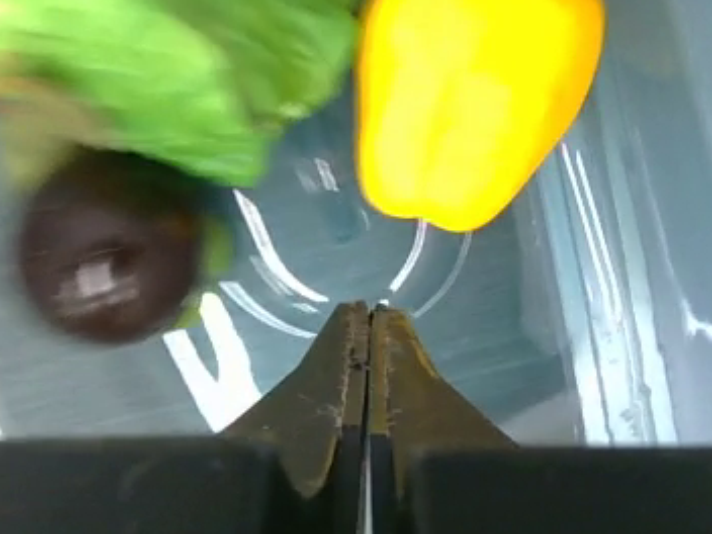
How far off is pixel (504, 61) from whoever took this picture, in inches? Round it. 9 in
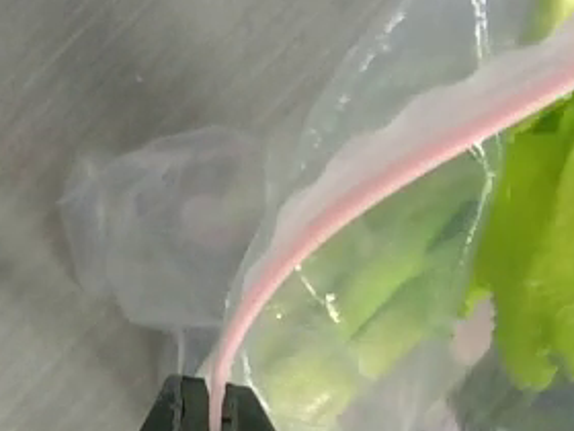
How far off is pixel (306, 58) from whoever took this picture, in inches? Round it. 15 in
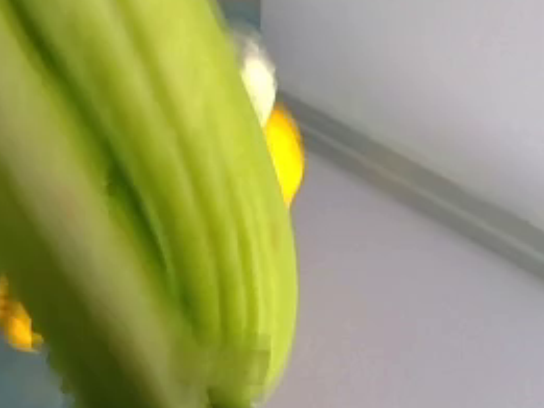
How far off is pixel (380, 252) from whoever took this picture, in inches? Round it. 27 in
